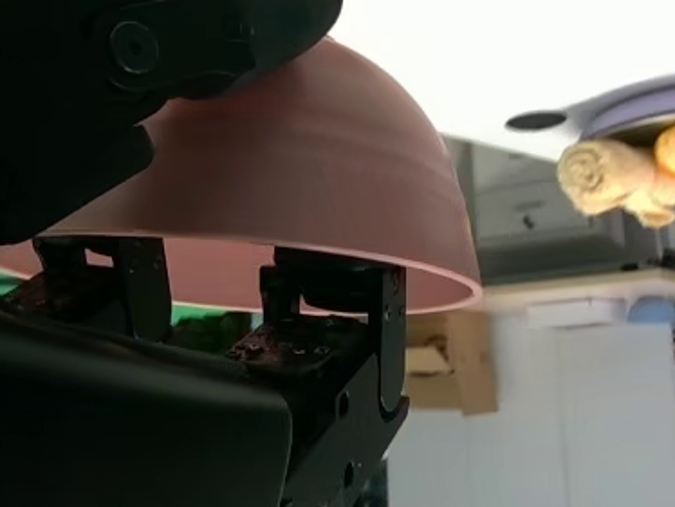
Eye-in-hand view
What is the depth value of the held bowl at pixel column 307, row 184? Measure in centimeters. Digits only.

12.8

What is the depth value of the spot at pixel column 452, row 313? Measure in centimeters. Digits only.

211.9

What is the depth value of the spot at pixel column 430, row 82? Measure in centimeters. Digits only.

58.9

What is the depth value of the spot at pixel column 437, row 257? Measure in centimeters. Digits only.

13.5

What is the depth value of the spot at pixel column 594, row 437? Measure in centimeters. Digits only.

206.3

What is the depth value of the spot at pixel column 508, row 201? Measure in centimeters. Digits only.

188.4

